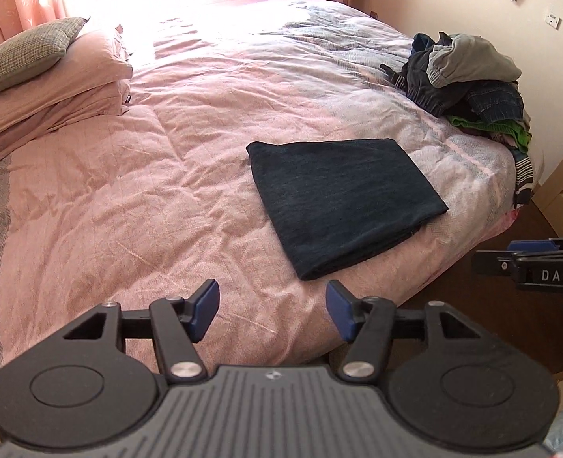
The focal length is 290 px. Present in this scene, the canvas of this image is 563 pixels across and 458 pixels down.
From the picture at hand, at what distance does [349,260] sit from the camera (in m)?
0.46

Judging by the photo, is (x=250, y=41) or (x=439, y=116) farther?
(x=250, y=41)

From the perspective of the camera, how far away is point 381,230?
18.98 inches

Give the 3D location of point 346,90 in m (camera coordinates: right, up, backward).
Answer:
(0.188, 0.391, -0.758)

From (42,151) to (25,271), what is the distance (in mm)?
371

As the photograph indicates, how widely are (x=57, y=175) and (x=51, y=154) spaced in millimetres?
96

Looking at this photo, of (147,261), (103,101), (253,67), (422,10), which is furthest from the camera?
(422,10)

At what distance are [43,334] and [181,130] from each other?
20.86 inches

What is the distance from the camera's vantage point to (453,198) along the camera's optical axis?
53.6 cm

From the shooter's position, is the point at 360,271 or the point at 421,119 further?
the point at 421,119

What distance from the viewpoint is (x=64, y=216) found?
0.49m

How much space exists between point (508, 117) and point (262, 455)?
0.89 meters

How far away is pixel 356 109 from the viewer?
2.240 feet

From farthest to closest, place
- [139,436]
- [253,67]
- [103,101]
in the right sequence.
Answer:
[253,67] > [103,101] > [139,436]

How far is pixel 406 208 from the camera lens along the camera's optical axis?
20.04 inches

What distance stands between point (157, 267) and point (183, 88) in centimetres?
54.3

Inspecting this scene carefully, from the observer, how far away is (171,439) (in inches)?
1.60

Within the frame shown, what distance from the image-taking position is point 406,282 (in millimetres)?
464

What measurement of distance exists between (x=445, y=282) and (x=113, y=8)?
2335 millimetres

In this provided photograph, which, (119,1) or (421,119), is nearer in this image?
(421,119)

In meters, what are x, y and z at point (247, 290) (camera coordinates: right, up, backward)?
(-0.048, -0.089, -0.420)

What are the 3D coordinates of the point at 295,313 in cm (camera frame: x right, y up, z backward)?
(2.0, -11.8, -40.1)

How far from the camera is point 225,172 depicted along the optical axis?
1.855 ft
